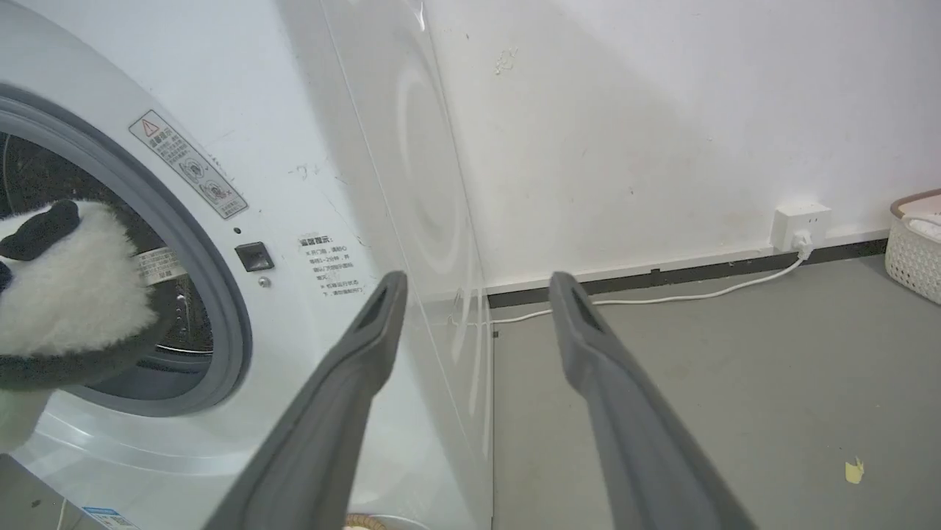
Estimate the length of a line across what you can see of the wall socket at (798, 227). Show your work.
Actual size ≈ 11.4 cm
Endpoints: (772, 227), (828, 227)
Size in pixels = 828 - 772 = 56 px
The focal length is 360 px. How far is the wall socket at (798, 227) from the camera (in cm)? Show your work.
Depth = focal length * actual size / size in pixels = 360 * 11.4 / 56 = 73.3 cm
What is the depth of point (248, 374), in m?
0.340
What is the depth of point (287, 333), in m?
0.305
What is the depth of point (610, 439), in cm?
6.9
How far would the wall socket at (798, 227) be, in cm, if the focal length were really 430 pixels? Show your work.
Depth = focal length * actual size / size in pixels = 430 * 11.4 / 56 = 87.5 cm
